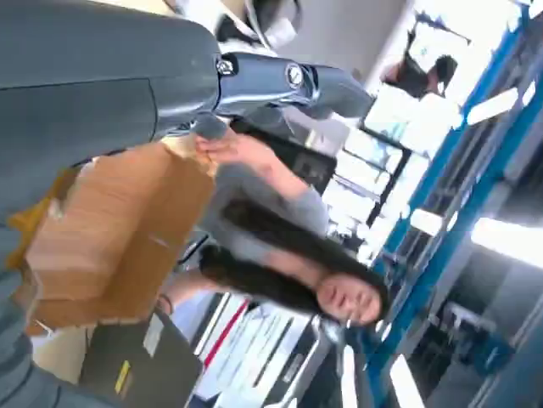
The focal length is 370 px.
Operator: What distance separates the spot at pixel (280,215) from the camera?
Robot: The spot at pixel (280,215) sits about 101.6 cm away.
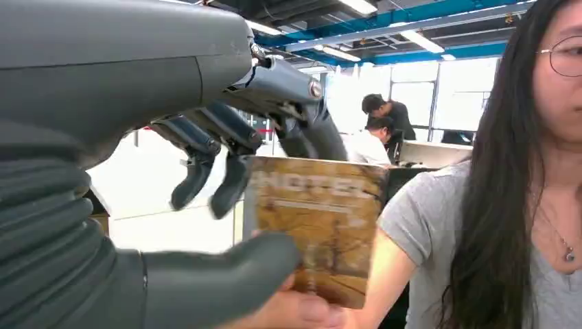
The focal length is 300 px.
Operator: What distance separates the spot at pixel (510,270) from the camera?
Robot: The spot at pixel (510,270) sits about 42.2 cm away.
